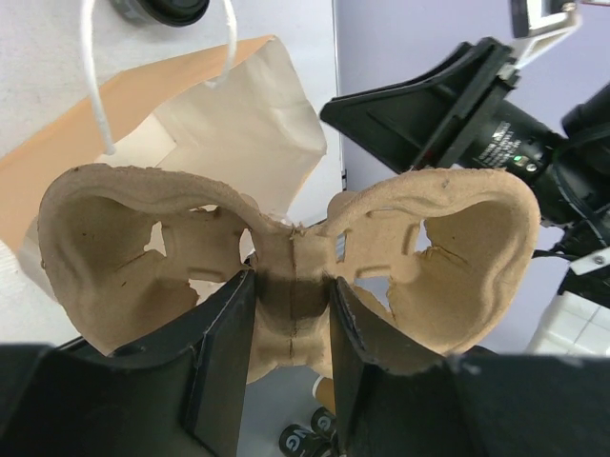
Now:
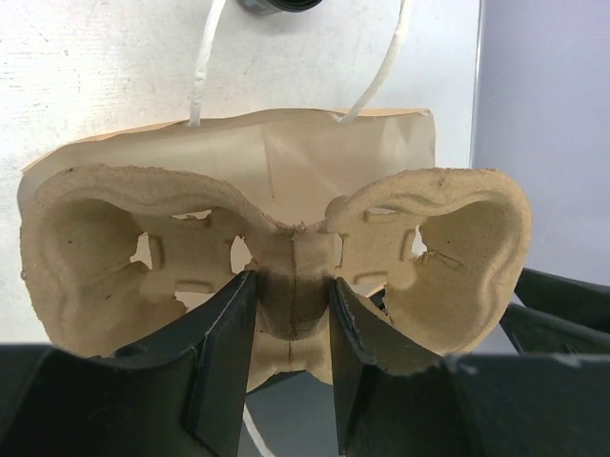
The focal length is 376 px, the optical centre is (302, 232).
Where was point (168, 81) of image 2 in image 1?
[53, 90]
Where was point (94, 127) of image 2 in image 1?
out of view
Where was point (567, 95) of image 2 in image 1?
hidden
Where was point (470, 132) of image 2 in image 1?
hidden
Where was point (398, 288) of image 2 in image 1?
moved
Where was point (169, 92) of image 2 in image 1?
[56, 101]
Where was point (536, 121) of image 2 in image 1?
hidden
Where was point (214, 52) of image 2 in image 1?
[99, 61]
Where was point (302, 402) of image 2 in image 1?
hidden
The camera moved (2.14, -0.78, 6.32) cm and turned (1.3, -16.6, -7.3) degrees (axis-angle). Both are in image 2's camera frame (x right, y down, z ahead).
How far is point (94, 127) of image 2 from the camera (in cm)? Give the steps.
In image 1: out of view, so can't triangulate
Depth by eye ≈ 37.4 cm
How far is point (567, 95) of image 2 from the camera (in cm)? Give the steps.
In image 1: hidden, so can't triangulate
Depth by eye ≈ 54.5 cm
